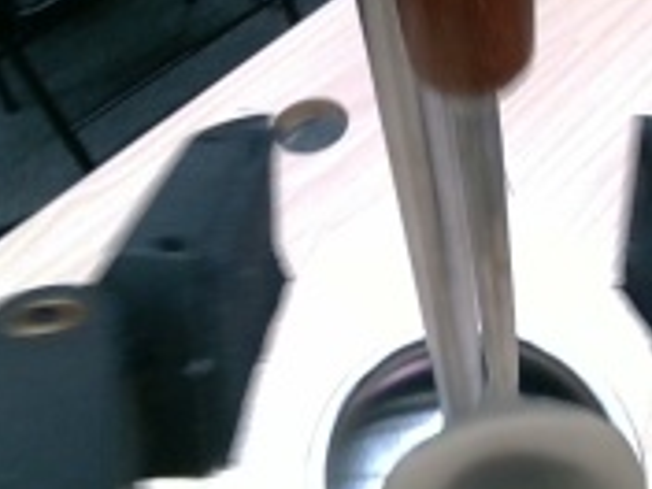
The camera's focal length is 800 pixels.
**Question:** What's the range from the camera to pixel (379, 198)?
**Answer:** It's 464 mm away.

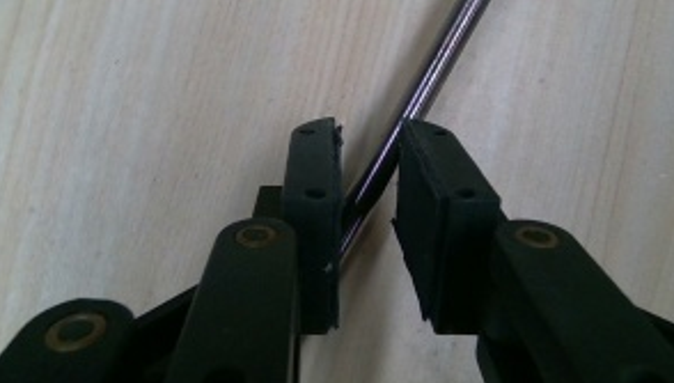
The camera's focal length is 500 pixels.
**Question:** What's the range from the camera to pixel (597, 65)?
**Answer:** It's 127 mm away.

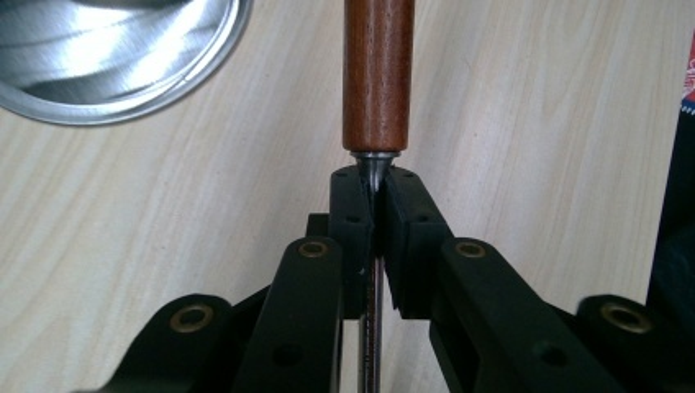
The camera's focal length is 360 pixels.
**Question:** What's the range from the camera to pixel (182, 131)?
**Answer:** It's 163 mm away.

